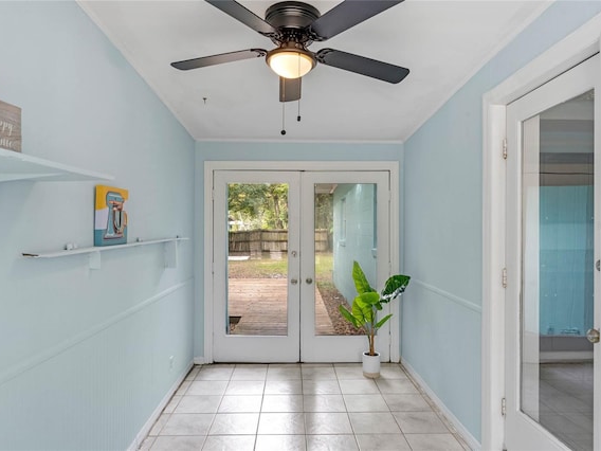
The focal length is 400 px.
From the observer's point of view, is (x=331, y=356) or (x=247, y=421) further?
(x=331, y=356)

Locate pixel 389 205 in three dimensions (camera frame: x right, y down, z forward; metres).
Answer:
(0.93, -0.20, 4.23)

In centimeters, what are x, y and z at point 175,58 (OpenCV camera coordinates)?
(-73, -97, 234)

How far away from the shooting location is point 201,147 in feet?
13.7

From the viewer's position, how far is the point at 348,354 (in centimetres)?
417

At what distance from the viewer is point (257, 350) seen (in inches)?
164

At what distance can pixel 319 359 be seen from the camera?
4.16 meters

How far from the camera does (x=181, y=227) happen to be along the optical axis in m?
3.62

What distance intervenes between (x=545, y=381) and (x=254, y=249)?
280cm

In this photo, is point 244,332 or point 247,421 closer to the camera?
point 247,421

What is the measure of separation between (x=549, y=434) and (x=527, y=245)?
900 mm

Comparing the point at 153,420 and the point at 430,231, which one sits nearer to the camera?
the point at 153,420

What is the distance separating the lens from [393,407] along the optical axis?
124 inches

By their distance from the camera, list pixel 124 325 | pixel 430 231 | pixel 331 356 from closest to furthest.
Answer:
pixel 124 325, pixel 430 231, pixel 331 356

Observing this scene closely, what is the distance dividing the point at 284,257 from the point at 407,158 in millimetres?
1617

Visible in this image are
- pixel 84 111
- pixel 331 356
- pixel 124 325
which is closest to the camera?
pixel 84 111

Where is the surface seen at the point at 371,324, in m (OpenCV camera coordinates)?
(0.68, 0.94, 3.85)

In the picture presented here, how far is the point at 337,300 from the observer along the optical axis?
165 inches

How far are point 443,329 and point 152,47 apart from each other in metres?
2.73

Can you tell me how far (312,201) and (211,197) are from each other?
41.3 inches

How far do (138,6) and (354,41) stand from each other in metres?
1.08

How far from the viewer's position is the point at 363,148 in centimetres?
424

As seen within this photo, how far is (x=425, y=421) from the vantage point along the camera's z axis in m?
2.91
